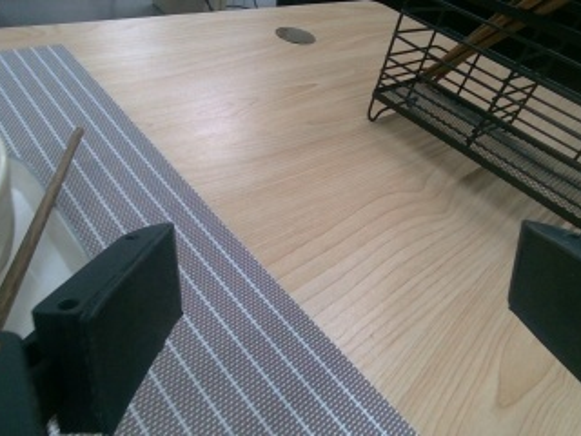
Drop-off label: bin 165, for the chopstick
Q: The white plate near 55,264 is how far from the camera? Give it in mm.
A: 197 mm
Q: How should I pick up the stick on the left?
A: Grip it gently around its shaft.
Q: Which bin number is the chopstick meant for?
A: Bin 165
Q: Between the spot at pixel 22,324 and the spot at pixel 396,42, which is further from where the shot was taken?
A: the spot at pixel 396,42
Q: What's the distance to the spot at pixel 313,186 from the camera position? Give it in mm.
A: 281 mm
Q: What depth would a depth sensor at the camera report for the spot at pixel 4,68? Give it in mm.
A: 312 mm
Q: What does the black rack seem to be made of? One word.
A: Metal
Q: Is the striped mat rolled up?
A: No, it's lying flat.
